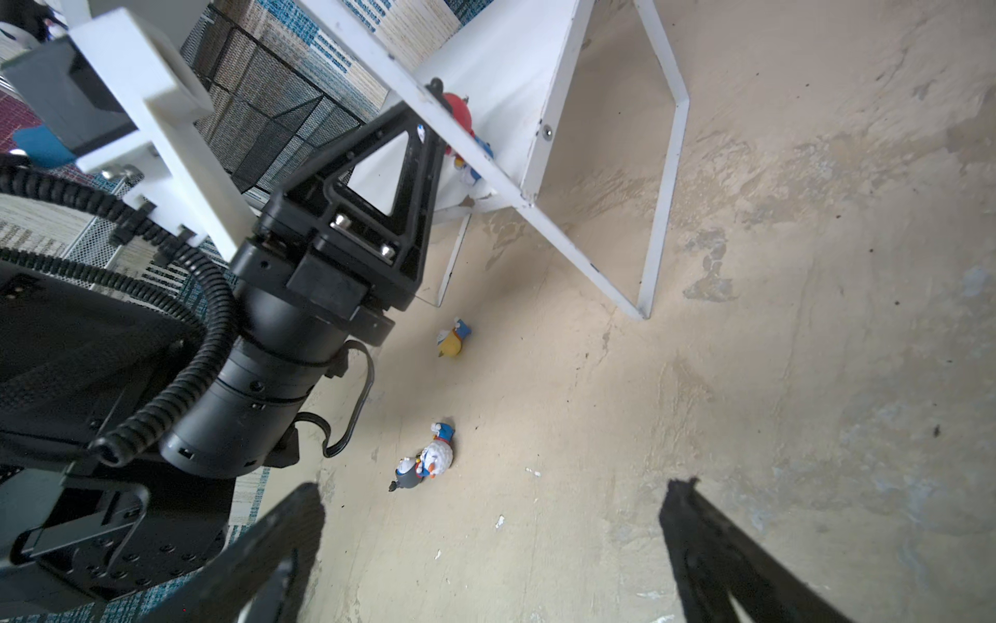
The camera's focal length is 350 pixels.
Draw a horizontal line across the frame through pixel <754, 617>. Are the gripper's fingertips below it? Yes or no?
No.

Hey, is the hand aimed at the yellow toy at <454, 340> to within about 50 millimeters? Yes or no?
No.

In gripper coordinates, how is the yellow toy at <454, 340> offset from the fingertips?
Left: 39 millimeters, down: 124 millimeters, forward: 278 millimeters.

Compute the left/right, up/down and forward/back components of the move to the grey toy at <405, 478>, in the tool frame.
Left: 87 millimeters, down: 223 millimeters, forward: 188 millimeters.

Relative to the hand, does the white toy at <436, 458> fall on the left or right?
Left.

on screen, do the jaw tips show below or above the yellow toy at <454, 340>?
Below.

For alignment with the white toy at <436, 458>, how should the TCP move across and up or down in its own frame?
Left: 51 millimeters, down: 188 millimeters.

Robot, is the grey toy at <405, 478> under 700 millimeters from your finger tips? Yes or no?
Yes.

